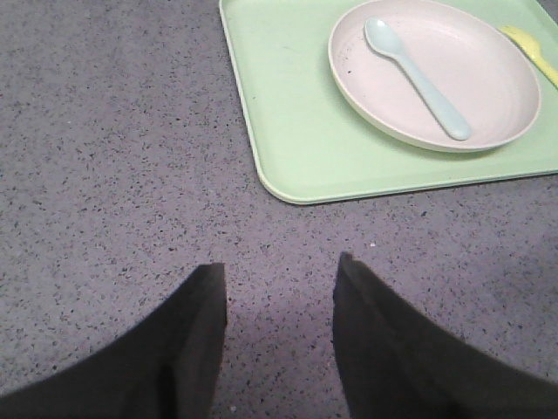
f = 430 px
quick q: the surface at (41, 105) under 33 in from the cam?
Yes

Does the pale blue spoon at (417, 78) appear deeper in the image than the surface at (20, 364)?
Yes

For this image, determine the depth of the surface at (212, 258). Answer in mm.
294 mm

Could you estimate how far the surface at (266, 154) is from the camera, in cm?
35 cm

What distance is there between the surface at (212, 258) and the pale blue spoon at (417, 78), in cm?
26 cm

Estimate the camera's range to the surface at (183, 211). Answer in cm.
31 cm

